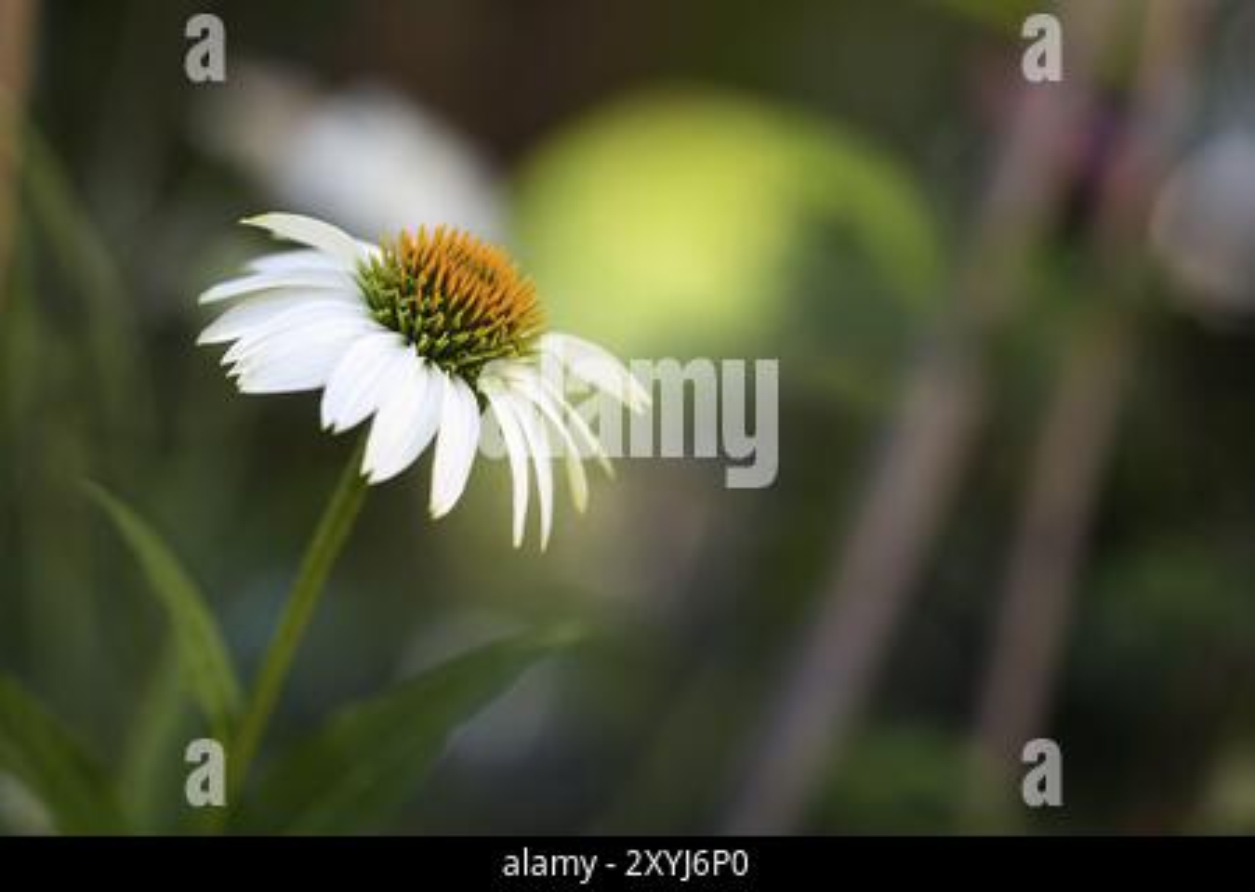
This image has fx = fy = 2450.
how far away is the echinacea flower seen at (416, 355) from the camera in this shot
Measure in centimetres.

43.8 centimetres

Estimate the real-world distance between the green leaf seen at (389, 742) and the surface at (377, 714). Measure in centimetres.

0.6 centimetres

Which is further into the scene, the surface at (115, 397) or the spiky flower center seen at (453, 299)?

the surface at (115, 397)

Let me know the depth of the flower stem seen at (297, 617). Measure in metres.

0.433 metres

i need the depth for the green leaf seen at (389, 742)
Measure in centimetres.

46.1 centimetres

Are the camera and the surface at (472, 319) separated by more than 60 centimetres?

no

